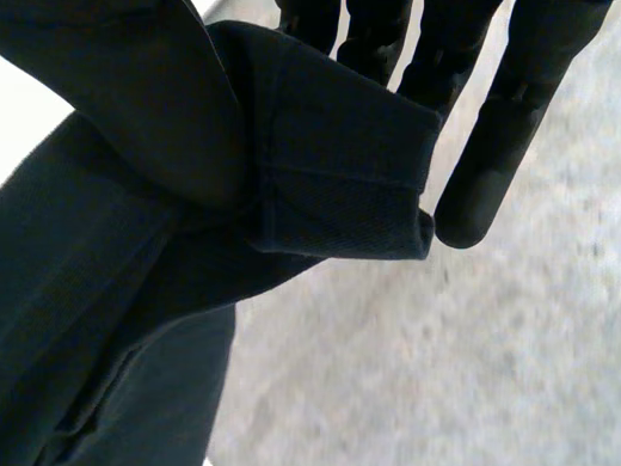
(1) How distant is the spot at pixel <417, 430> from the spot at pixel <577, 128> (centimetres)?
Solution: 45.1 cm
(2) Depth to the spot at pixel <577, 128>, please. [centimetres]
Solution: 62.1 cm
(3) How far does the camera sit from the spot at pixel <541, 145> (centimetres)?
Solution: 63.2 cm
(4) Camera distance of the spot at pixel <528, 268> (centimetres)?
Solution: 60.0 cm
